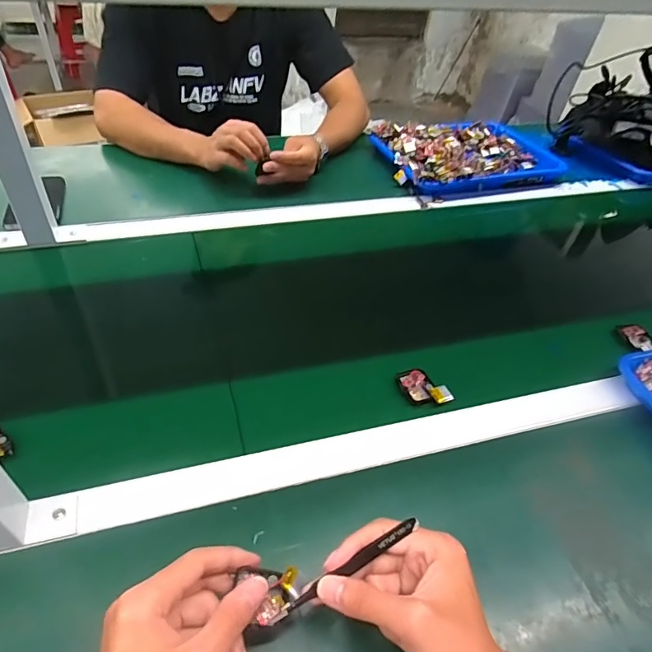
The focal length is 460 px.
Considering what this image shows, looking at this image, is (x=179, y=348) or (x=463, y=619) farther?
(x=179, y=348)

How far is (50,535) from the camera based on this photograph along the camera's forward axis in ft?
1.177

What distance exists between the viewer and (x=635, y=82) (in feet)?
3.742

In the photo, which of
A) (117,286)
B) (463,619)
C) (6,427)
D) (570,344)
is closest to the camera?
(463,619)

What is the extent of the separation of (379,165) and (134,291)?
20.99 inches

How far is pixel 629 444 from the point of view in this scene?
1.710 ft

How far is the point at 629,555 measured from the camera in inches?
16.71

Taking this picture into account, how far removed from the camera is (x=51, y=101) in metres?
2.191

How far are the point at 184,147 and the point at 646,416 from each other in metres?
0.782

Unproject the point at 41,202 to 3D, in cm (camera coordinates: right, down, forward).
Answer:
(-38.8, -16.7, 59.9)

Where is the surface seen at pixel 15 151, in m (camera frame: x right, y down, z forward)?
(-0.383, -0.214, 0.541)

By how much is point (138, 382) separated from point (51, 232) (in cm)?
35.1

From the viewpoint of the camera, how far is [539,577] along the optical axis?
39.7cm

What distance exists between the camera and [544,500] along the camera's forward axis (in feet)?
1.451

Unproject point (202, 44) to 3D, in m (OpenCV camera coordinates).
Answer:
(-0.253, -0.564, 0.924)

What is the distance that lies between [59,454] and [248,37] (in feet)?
2.849

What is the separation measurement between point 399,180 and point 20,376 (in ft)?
2.366

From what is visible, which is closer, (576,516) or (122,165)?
(576,516)

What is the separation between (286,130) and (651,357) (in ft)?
4.666

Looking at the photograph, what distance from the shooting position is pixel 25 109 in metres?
2.131

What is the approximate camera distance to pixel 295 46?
1.004m

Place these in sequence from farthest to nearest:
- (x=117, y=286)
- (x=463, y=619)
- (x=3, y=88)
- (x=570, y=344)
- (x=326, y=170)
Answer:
(x=326, y=170), (x=117, y=286), (x=570, y=344), (x=3, y=88), (x=463, y=619)

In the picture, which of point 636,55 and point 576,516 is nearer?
point 576,516
